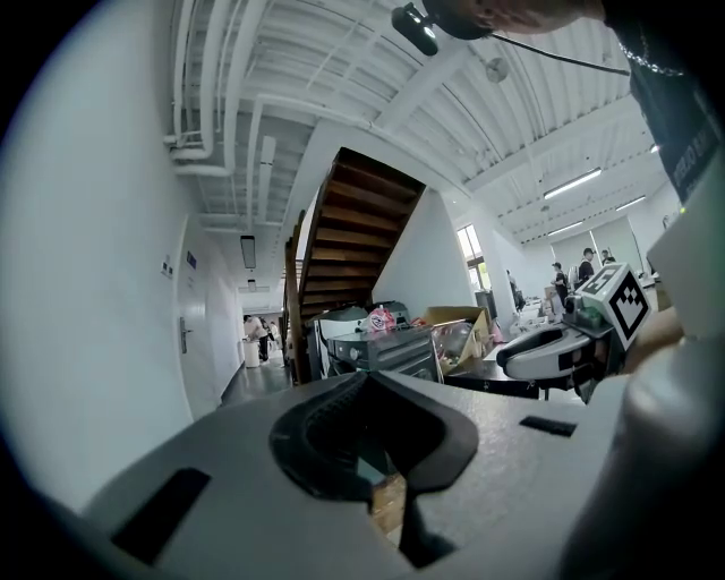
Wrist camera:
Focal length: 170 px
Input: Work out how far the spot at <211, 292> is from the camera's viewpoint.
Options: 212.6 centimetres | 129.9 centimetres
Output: 212.6 centimetres
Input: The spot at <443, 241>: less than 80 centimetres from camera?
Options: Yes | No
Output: No
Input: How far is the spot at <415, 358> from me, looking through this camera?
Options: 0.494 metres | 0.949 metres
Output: 0.949 metres
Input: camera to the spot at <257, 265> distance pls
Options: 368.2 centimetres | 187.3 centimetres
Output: 368.2 centimetres
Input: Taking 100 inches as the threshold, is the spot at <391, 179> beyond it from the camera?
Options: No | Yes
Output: No
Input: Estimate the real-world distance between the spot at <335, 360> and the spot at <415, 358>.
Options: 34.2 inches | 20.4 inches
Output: 20.4 inches
